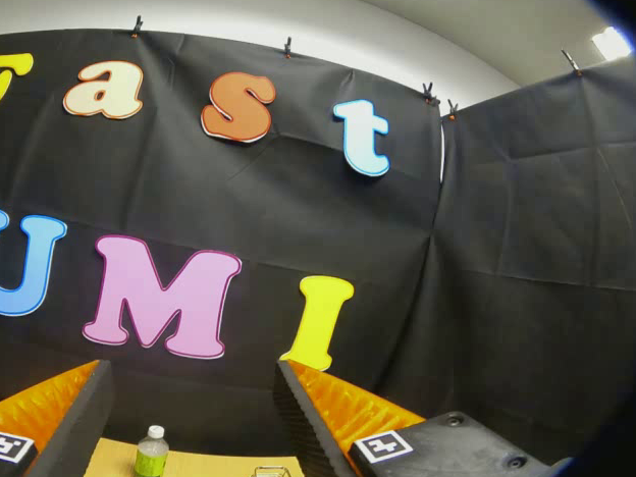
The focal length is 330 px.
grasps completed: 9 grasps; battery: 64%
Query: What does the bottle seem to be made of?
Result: Clear plastic
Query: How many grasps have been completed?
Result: 9 grasps have been completed.
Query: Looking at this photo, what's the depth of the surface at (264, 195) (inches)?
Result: Somewhere near 28.9 in.
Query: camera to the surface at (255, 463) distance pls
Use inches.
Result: I'd estimate 25.1 in.
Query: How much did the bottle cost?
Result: I can't tell the bottle's price from the photo.
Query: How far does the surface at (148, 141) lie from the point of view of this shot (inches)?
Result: I'd say 25.5 in.
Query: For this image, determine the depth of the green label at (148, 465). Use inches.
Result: It's 16.6 in away.
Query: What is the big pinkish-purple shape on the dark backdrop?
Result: It is a cut-out letter M.
